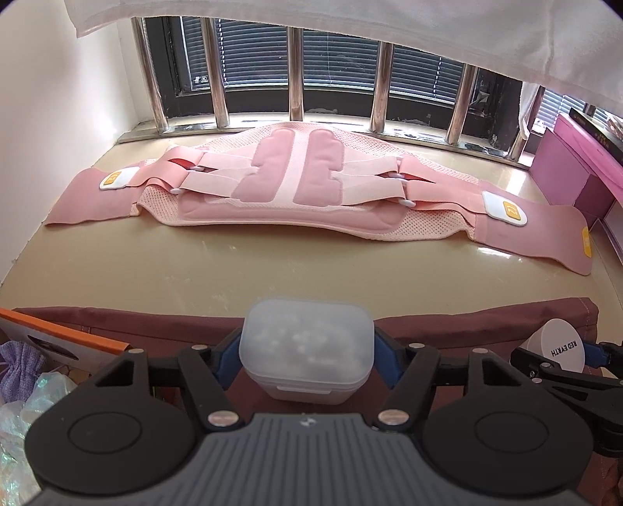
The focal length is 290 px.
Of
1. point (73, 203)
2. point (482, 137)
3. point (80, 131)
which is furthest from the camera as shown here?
point (482, 137)

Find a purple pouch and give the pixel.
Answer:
(20, 366)

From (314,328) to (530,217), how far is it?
1.209ft

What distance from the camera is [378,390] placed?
0.613ft

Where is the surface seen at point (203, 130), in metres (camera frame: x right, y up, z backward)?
(-0.187, 0.231, -0.450)

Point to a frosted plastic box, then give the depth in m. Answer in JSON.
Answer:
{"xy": [307, 343], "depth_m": 0.125}

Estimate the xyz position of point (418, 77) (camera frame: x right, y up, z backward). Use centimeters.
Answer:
(20.2, 34.3, -43.4)

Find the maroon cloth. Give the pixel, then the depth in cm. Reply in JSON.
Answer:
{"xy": [448, 335], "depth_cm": 20.5}

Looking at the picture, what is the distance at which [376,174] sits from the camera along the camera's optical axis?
1.139ft

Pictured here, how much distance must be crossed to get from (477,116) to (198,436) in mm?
613

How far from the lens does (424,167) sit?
13.99 inches

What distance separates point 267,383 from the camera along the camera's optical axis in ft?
0.402

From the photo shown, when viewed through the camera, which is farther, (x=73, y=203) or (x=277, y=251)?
(x=73, y=203)

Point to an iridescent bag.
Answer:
(27, 413)

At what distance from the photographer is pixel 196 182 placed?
1.109 feet

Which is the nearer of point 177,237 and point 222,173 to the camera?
point 177,237

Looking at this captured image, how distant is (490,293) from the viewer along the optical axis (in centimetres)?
24.4

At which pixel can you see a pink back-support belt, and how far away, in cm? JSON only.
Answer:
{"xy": [296, 187], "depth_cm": 33.4}

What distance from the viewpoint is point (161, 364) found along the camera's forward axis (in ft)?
0.287

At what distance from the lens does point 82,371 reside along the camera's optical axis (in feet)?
0.593

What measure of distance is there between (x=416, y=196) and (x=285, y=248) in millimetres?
161

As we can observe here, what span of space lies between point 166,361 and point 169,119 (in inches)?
23.63
